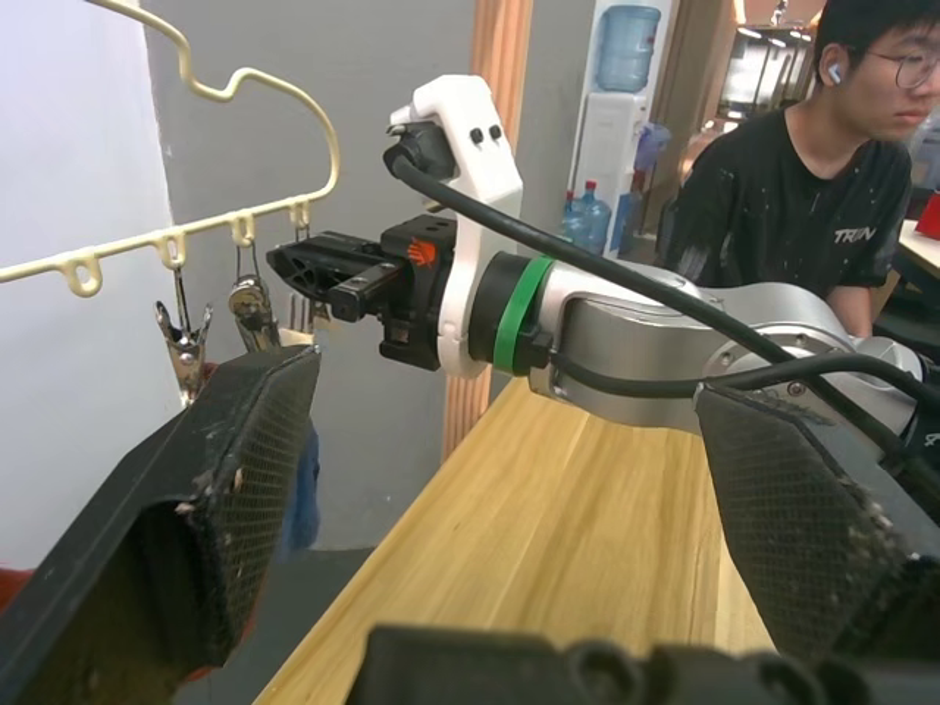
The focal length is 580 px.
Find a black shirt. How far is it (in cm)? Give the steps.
Pixel: (755, 219)
Opposite edges: (686, 183), (897, 242)
Apparent size = √((897 − 686)² + (242 − 183)²) = 219 px
Actual size ≈ 38.7 cm
Distance = focal length × actual size ÷ apparent size = 580 × 38.7 ÷ 219 = 102.5 cm
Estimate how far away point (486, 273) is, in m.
0.23
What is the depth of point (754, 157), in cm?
93.3
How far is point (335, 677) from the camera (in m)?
0.33
